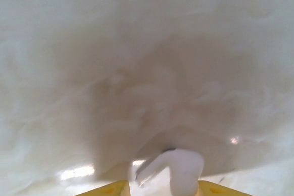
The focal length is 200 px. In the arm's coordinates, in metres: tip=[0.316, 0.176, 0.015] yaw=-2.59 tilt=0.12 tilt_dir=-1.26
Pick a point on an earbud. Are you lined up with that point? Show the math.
Earbud: at (183, 171)
Spot straight below the gripper: (162, 179)
Offset right in the image ≈ 0.010 m
Offset up in the image ≈ 0.008 m
Image right, in the arm's axes = (cos(yaw), sin(yaw)) = (cos(-2.59), sin(-2.59)) = (-0.852, -0.524)
Image up, in the arm's axes = (-sin(yaw), cos(yaw)) = (0.524, -0.852)
Move = offset right × image right + offset up × image up = 0.010 × (-0.852, -0.524) + 0.008 × (0.524, -0.852) = (-0.004, -0.012) m
New position = tip + move = (0.316, 0.176) + (-0.004, -0.012) = (0.312, 0.164) m
Length of the move = √((-0.004)² + (-0.012)²) = 0.013 m
Lined up (within 0.02 m)? 0.013 < 0.02, so yes
